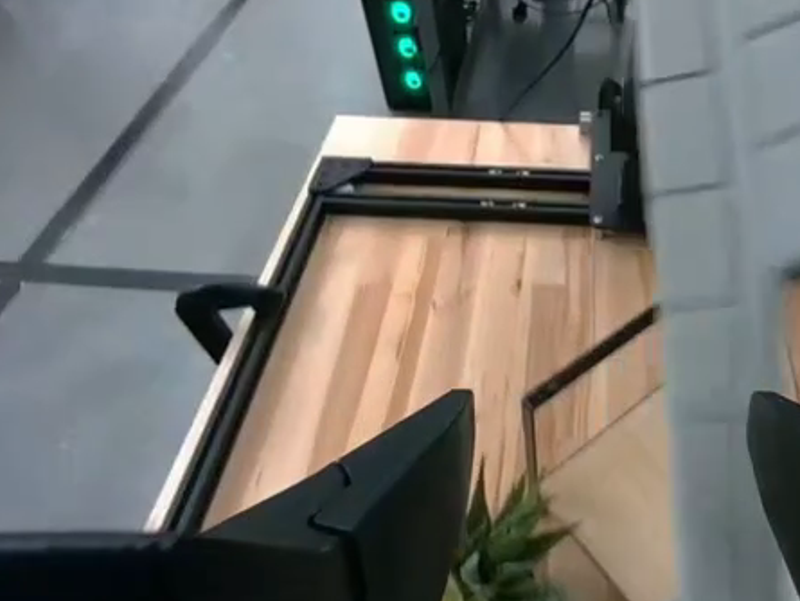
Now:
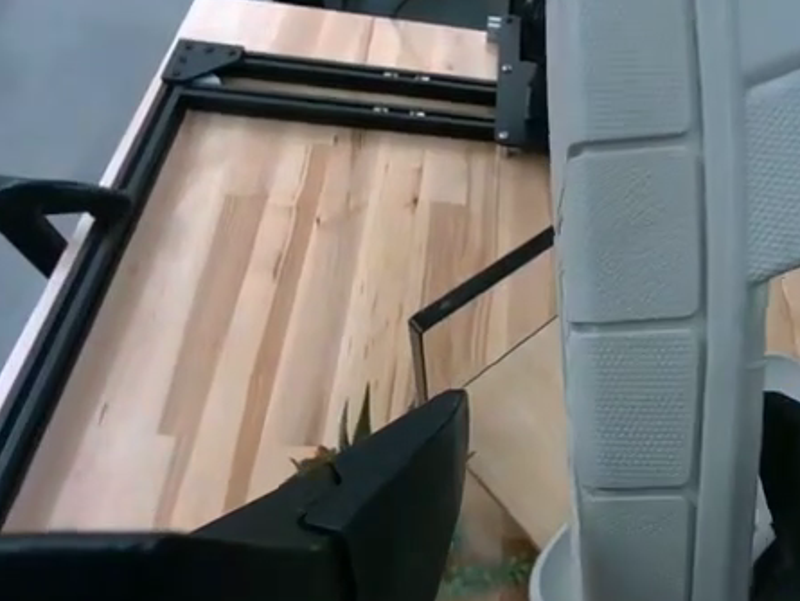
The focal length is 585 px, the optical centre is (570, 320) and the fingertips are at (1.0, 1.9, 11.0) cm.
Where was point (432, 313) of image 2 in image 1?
[542, 391]
